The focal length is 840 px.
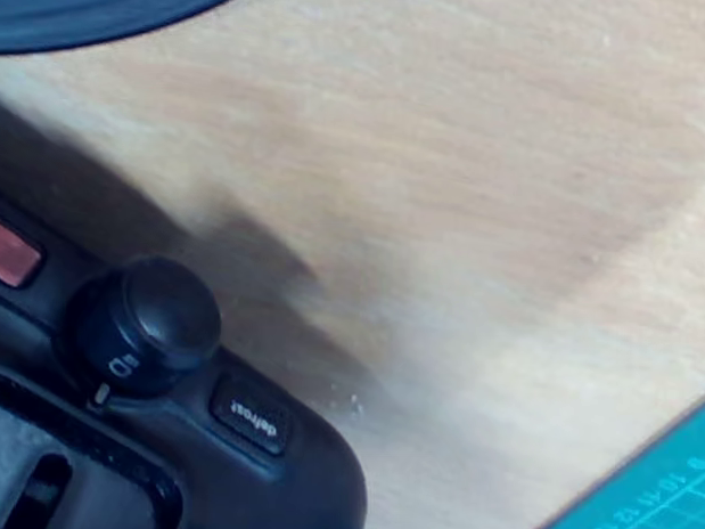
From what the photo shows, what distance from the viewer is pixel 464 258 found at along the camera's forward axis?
28.4 centimetres

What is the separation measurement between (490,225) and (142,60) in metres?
0.116

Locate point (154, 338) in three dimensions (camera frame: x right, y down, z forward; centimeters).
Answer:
(-5.4, 2.0, 23.3)

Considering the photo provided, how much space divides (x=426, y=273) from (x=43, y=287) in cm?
12.2

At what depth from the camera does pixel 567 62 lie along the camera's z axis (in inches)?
9.15

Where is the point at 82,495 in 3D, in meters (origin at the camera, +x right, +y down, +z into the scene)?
(-0.069, 0.059, 0.220)

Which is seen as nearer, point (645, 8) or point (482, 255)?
point (645, 8)

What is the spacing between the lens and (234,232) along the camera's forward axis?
11.66 inches

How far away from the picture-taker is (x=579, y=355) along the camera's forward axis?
0.998 feet

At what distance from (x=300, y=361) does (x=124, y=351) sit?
11.0 centimetres

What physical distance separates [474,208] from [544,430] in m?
0.114

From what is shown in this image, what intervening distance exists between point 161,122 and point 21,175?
0.195ft

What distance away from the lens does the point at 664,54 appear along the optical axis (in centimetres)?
22.6

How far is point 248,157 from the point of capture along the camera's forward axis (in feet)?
0.900

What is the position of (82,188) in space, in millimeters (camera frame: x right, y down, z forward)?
(-90, -25, 295)

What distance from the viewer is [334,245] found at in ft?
0.957

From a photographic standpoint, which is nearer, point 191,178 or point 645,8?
point 645,8

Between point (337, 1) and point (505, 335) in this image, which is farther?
point (505, 335)

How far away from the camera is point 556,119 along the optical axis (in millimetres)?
244

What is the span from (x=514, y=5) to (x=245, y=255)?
0.422 feet

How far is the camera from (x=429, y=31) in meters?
0.235
